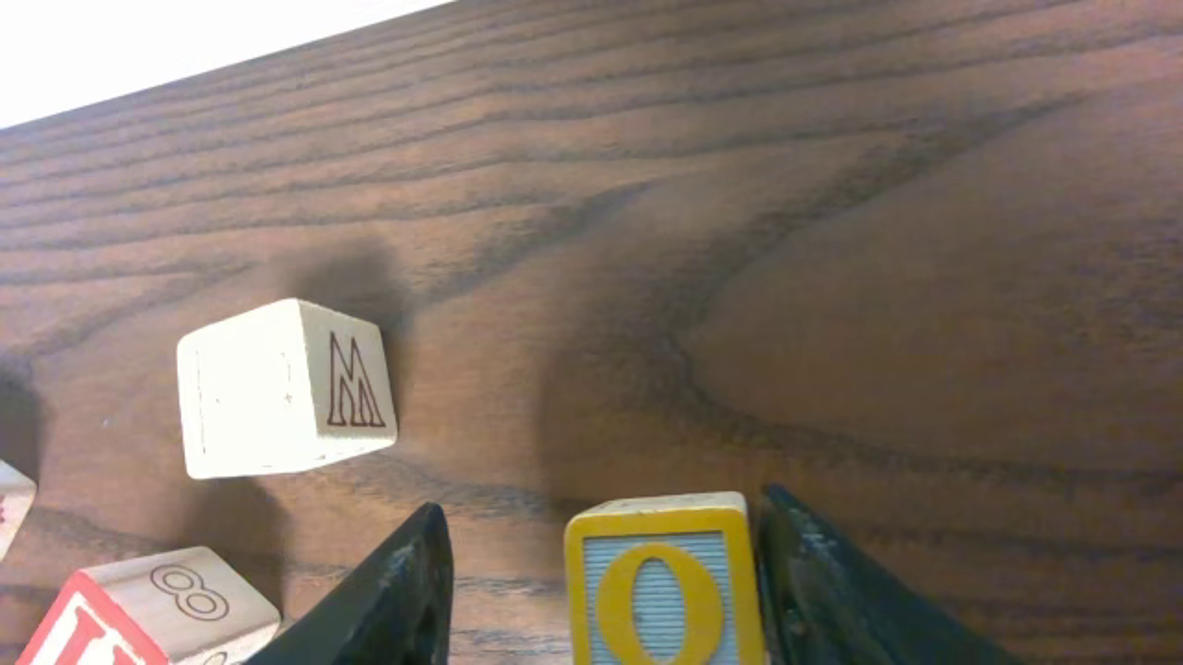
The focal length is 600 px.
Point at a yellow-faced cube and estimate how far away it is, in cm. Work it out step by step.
Position in the image: (662, 597)
Edges: (569, 591), (754, 577)
Span in pixels = sqrt((754 - 569)^2 + (591 - 577)^2) = 186 px
True span ≈ 2.8 cm
Distance = focal length * true span / span in pixels = 600 * 2.8 / 186 = 9.0 cm
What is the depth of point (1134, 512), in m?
0.105
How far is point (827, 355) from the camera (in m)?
0.122
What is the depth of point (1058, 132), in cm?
12.1
